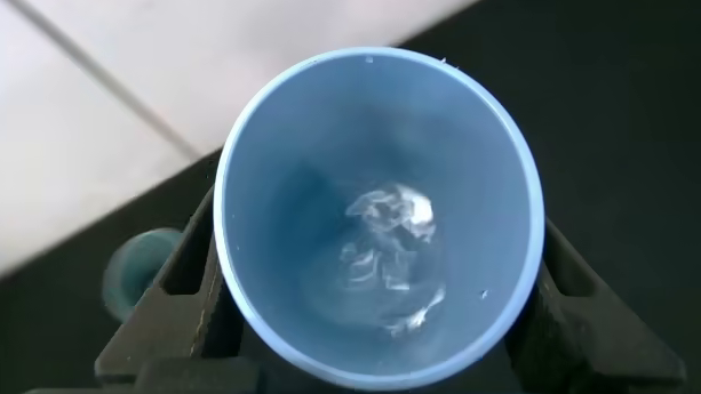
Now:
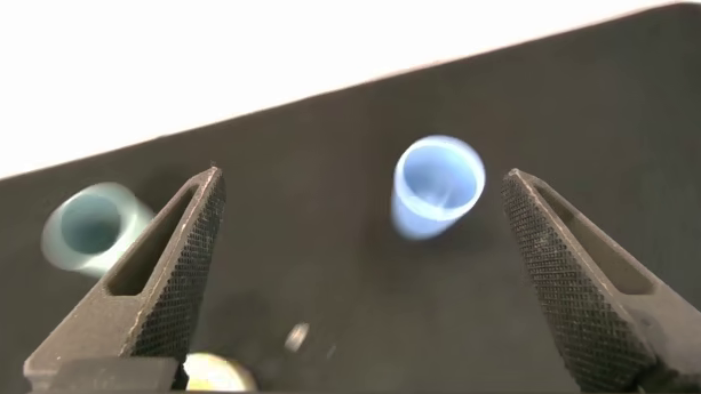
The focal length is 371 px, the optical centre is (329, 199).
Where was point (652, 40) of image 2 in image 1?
out of view
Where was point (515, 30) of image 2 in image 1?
out of view
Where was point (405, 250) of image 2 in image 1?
hidden
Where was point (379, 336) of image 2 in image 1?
hidden
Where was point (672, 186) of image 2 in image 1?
out of view
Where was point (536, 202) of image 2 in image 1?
on the gripper
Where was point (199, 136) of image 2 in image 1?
hidden
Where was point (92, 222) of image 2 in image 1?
[155, 265]
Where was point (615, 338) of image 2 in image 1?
on the gripper
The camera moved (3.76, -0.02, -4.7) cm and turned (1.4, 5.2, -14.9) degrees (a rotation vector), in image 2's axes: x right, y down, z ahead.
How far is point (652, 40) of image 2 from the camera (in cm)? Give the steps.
Same point in image 1: out of view, so can't triangulate
Depth by eye ≈ 52.8 cm
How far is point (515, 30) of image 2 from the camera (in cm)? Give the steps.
Same point in image 1: out of view, so can't triangulate
Depth by eye ≈ 52.4 cm
